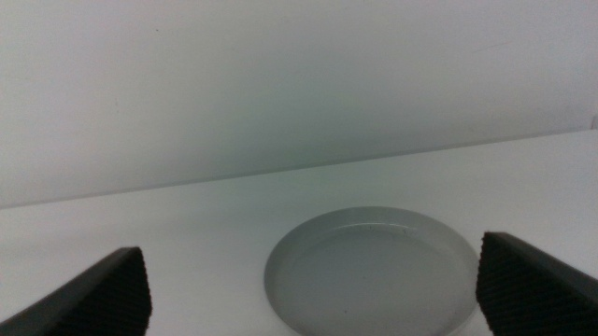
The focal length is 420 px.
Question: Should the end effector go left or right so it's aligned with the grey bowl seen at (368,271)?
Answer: Right

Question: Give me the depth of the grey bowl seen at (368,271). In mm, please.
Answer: Around 402 mm

